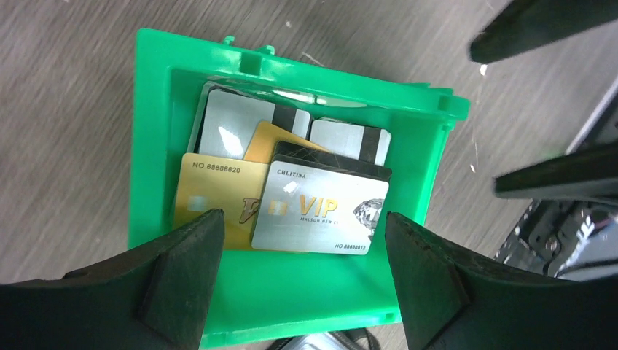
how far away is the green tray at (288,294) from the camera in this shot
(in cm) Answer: 16.3 centimetres
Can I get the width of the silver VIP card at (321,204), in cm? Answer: 5.4 centimetres
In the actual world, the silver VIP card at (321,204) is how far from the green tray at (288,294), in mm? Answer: 58 millimetres
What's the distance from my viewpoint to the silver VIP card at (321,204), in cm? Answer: 19.6 centimetres
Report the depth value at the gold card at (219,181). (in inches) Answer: 6.7 inches
